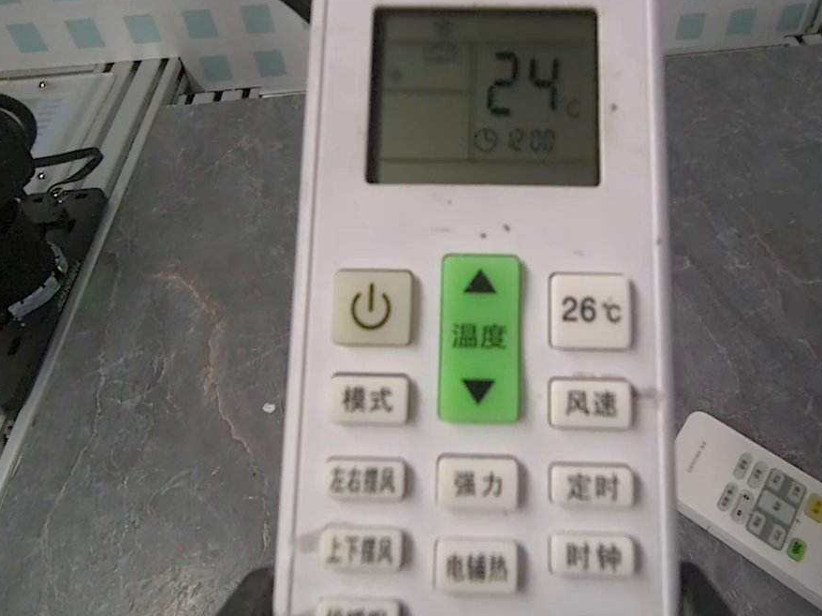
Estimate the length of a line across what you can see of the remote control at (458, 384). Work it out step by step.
Real span ≈ 5.3 cm
Edges: (287, 384), (670, 384)
Span in the image = 670 - 287 = 383 px
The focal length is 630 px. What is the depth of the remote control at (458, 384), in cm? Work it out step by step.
Depth = focal length · real span / span in the image = 630 · 5.3 / 383 = 8.7 cm
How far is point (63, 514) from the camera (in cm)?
36.6
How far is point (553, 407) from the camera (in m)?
0.08
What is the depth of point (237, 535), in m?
0.35
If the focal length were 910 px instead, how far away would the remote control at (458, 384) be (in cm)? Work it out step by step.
Depth = focal length · real span / span in the image = 910 · 5.3 / 383 = 12.6 cm
